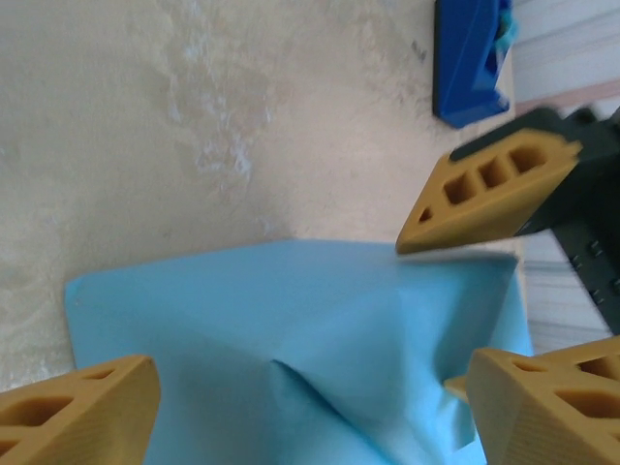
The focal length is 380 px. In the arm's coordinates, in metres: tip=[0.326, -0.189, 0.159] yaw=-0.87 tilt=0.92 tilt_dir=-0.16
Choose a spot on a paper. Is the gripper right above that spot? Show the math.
Paper: at (292, 330)
Where the gripper would land: (309, 367)
Offset right in the image ≈ -0.005 m
Offset up in the image ≈ 0.010 m
Image right, in the arm's axes = (cos(yaw), sin(yaw)) = (cos(-0.87), sin(-0.87)) = (0.645, -0.764)
Image up, in the arm's axes = (-sin(yaw), cos(yaw)) = (0.764, 0.645)
Move = offset right × image right + offset up × image up = -0.005 × (0.645, -0.764) + 0.010 × (0.764, 0.645) = (0.004, 0.010) m
Goal = tip + move = (0.326, -0.189) + (0.004, 0.010) = (0.330, -0.179) m
Length of the move = √(0.004² + 0.010²) = 0.011 m
Lined up (within 0.02 m)? 0.011 < 0.02, so yes
